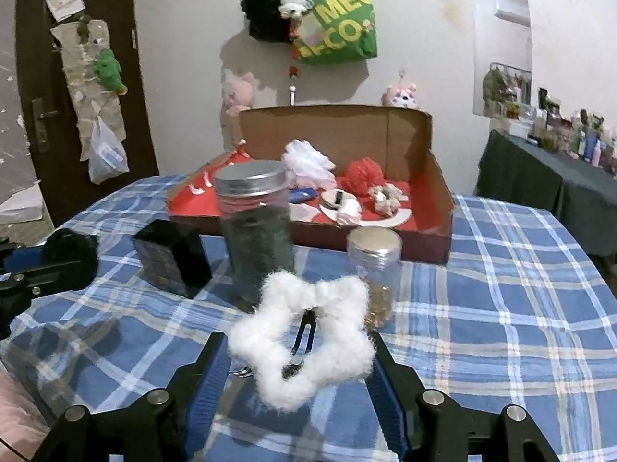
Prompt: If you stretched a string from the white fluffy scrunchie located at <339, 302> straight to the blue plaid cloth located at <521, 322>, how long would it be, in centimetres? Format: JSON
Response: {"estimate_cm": 22.2}

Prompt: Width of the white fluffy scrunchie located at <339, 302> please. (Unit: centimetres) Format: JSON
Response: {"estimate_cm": 5.5}

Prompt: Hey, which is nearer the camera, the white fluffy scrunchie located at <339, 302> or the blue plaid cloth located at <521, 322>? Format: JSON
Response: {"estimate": "white fluffy scrunchie"}

